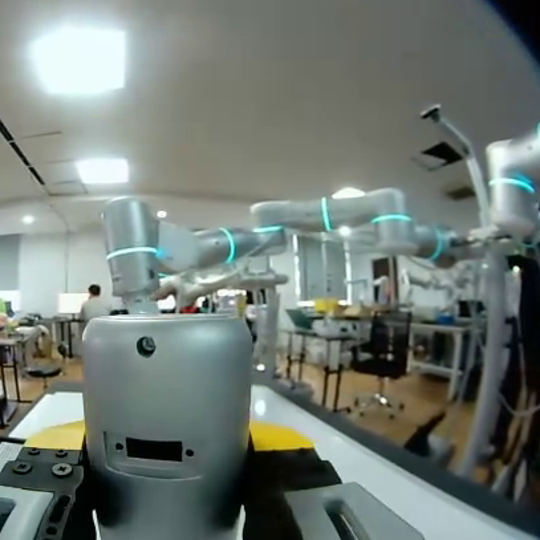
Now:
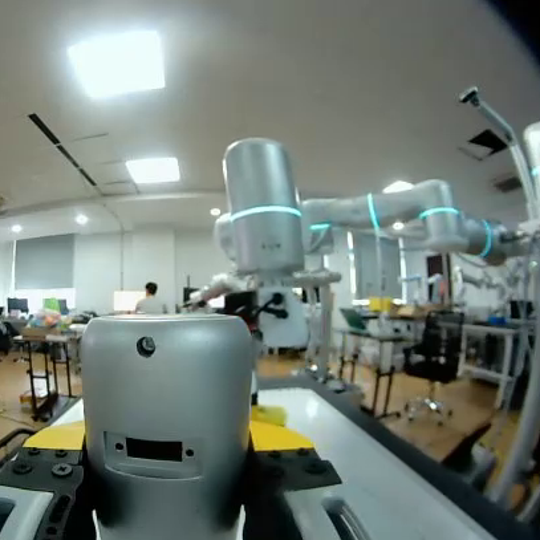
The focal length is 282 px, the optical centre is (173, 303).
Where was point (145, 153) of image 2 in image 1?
[96, 153]
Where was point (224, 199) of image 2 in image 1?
[172, 202]
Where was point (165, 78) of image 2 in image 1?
[124, 79]
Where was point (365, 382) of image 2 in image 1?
[313, 380]
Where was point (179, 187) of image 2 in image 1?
[127, 189]
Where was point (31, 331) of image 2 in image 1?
out of view
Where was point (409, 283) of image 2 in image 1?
[354, 285]
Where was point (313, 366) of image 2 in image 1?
[260, 366]
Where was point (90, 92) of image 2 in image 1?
[49, 88]
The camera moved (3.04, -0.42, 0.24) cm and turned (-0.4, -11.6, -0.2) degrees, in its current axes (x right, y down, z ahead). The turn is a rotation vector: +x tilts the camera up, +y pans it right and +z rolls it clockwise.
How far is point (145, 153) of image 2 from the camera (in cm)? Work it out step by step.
Same point in image 1: (96, 153)
Lens distortion: too large to triangulate
Estimated depth ≈ 281.8 cm
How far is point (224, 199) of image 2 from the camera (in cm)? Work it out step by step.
Same point in image 1: (172, 202)
Lens distortion: too large to triangulate
Estimated depth ≈ 409.9 cm
